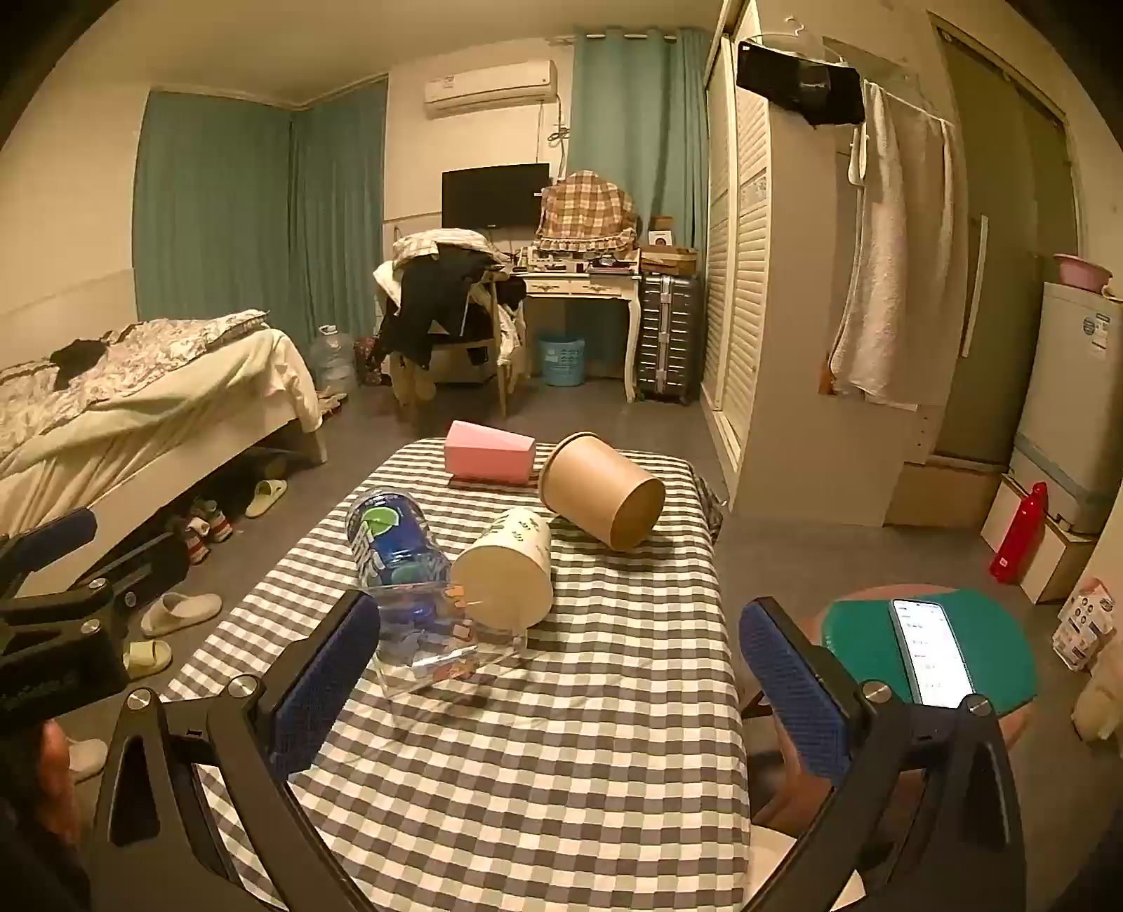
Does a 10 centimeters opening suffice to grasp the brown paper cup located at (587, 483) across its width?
Yep
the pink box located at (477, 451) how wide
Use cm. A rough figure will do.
Maybe 6 centimeters.
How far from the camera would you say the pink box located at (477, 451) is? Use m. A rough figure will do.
Around 0.47 meters.
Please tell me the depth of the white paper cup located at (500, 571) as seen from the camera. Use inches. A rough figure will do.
11 inches from the camera.
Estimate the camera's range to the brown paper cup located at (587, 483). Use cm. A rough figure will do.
36 centimeters, roughly.
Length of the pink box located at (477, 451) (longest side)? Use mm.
Around 99 millimeters, longest side.
